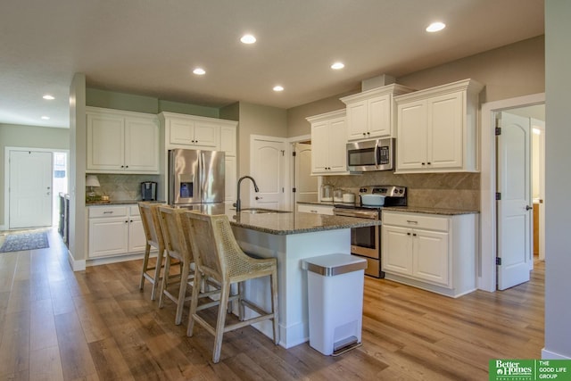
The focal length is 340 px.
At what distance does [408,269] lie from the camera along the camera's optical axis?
375 cm

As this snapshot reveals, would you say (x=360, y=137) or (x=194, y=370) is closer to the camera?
(x=194, y=370)

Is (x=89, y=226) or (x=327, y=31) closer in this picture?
(x=327, y=31)

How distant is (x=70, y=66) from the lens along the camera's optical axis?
4090 mm

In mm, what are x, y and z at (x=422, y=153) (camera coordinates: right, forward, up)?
(1553, 3854, 415)

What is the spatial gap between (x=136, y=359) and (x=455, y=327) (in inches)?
92.8

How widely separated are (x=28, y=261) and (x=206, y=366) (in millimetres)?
4293

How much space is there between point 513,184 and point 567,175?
2.00m

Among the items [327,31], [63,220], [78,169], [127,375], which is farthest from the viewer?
[63,220]

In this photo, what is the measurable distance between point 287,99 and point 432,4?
3245 millimetres

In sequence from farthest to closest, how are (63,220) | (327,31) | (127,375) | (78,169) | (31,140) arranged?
(31,140) → (63,220) → (78,169) → (327,31) → (127,375)

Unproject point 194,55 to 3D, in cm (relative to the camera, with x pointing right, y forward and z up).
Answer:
(-100, 377, 149)

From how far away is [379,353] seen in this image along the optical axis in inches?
89.5

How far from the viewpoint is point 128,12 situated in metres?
2.82

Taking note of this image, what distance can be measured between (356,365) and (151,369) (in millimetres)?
1270

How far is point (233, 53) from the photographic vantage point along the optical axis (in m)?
3.70

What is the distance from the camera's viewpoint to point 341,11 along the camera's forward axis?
2799 millimetres

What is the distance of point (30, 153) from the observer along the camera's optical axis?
838 centimetres

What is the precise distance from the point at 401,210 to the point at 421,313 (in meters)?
1.18

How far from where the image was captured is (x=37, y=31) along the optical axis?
315cm

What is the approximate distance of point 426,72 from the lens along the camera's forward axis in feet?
13.7

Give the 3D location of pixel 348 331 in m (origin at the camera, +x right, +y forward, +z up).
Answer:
(0.44, 2.39, -0.99)

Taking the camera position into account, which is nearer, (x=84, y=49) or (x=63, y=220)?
(x=84, y=49)
